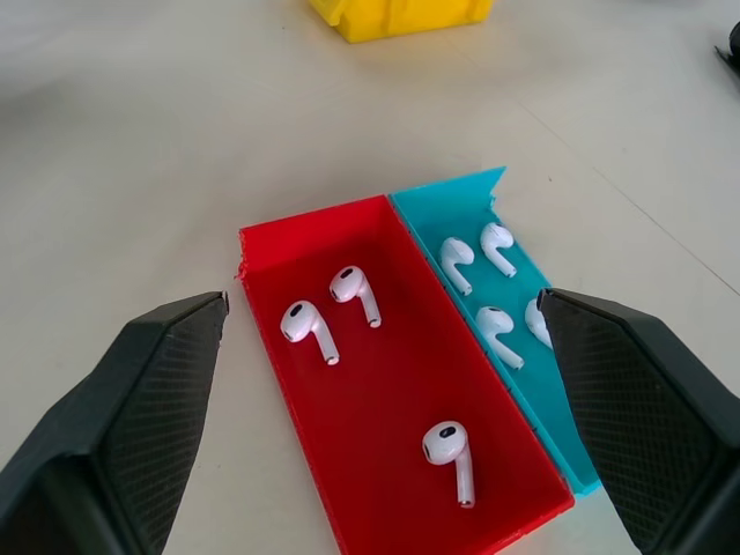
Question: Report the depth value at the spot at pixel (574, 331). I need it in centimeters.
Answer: 8.8

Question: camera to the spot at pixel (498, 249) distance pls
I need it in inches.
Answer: 11.1

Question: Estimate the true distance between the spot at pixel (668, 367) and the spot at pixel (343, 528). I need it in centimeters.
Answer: 15.4

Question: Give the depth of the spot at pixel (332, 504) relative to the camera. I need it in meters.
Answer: 0.184

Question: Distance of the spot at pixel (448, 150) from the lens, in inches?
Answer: 12.7

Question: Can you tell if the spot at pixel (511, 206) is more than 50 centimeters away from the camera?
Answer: nope

